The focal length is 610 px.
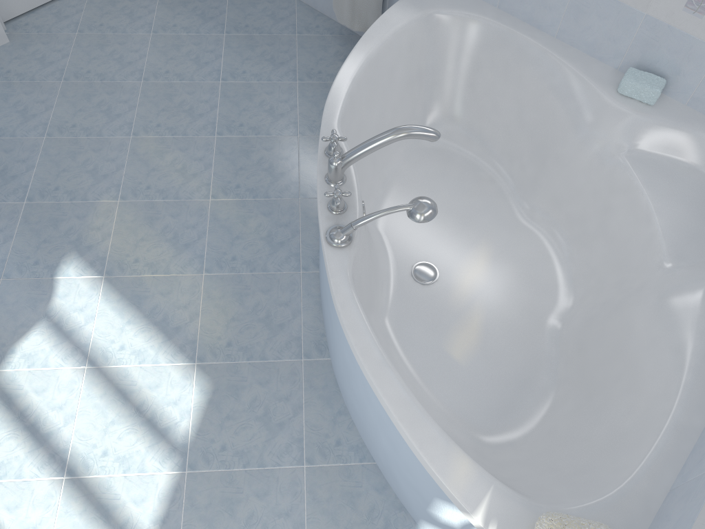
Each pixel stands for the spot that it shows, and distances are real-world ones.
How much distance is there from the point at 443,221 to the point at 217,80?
1189mm

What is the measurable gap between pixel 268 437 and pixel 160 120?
1.41 m

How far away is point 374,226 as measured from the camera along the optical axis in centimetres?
222

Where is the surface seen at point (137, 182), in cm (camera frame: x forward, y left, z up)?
(231, 81, 31)

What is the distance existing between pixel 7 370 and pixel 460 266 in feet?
4.90

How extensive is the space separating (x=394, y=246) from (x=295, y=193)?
0.44 metres

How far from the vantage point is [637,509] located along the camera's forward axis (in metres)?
1.29

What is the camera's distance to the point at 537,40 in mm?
2198

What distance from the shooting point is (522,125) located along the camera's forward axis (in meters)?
2.30

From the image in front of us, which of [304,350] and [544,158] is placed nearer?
[304,350]

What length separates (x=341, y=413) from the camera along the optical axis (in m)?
1.84

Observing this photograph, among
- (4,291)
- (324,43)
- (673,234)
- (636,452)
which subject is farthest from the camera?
(324,43)

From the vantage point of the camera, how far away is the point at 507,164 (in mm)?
2372

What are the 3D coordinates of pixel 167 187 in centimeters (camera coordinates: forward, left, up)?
(230, 70, 29)

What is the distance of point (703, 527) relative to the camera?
1022 millimetres

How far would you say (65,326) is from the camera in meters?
1.96

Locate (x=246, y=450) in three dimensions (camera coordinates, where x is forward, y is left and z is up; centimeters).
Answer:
(176, 31, -54)

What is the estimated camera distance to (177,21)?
9.42 ft

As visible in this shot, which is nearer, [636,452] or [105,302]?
[636,452]

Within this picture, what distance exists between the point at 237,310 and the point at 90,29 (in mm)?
1672

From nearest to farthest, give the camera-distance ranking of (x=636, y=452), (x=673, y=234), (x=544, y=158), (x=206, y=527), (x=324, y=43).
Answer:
(x=636, y=452)
(x=206, y=527)
(x=673, y=234)
(x=544, y=158)
(x=324, y=43)

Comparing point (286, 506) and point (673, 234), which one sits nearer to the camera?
point (286, 506)

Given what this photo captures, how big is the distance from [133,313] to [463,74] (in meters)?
1.51
